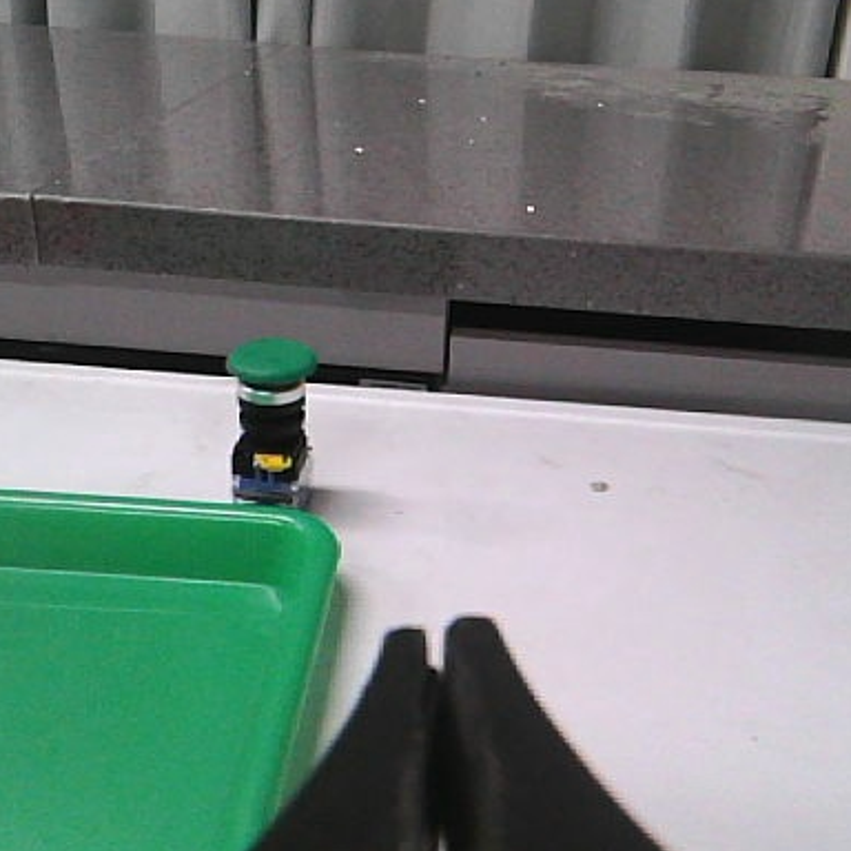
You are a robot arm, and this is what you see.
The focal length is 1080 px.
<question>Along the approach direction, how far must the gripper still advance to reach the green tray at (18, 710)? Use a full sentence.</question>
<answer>The gripper's remaining advance to be level with the green tray is 8.6 inches.</answer>
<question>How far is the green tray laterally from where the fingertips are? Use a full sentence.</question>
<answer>Measured sideways from the fingers, the position of the green tray is 5.7 inches to the left.</answer>
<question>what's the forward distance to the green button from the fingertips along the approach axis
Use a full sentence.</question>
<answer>Counting only the direction the gripper points, the green button is ahead of the jaw tips by 13.3 inches.</answer>
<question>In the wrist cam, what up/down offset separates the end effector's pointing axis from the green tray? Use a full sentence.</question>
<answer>Relative to where the jaws point in the wrist view, the green tray is 6.2 inches down.</answer>
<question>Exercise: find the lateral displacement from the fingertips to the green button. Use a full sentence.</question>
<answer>Seen from the wrist camera, the green button is offset from the fingertips by 2.8 inches to the left.</answer>
